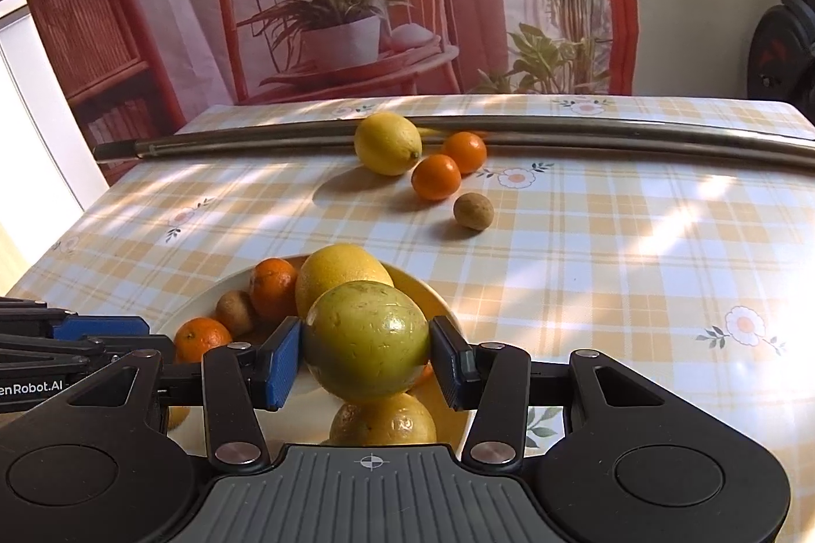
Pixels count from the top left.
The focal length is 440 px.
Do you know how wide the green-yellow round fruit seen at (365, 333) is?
approx. 40 millimeters
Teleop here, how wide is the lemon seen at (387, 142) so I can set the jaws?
approx. 55 millimeters
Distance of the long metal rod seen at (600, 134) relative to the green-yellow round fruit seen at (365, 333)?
approx. 320 millimeters
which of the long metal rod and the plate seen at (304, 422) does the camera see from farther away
the long metal rod
